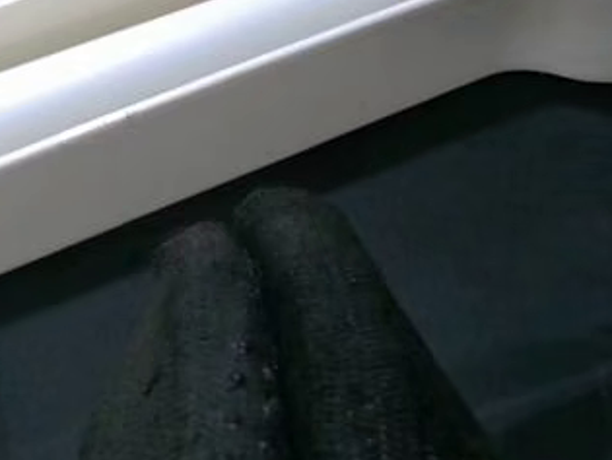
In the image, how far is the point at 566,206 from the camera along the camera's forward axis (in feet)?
0.578

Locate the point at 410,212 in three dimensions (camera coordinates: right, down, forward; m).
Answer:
(0.022, -0.004, 0.177)

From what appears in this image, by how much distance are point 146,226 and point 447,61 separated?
0.078 meters

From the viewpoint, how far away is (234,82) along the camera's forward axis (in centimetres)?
16.1

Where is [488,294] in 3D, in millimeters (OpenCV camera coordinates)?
(36, 13, 167)

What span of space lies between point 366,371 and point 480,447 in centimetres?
1.0

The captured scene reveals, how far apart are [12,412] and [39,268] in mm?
33

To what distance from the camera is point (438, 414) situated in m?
0.064

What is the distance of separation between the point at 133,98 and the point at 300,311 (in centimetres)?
10.6

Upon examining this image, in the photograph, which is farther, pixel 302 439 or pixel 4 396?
pixel 4 396

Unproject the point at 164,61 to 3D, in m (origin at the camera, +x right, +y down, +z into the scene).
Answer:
(-0.030, -0.036, 0.165)

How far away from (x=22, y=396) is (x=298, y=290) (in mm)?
110

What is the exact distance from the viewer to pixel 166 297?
7.4 centimetres

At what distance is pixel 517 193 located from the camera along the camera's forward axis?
0.586 feet

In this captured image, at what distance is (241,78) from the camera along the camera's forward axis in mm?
161

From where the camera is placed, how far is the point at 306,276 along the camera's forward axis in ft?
0.241

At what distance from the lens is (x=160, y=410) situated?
0.063 meters

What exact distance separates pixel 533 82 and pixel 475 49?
0.061ft

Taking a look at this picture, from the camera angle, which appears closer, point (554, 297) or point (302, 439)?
point (302, 439)

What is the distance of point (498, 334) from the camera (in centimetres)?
16.2

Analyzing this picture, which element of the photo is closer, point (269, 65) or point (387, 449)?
point (387, 449)
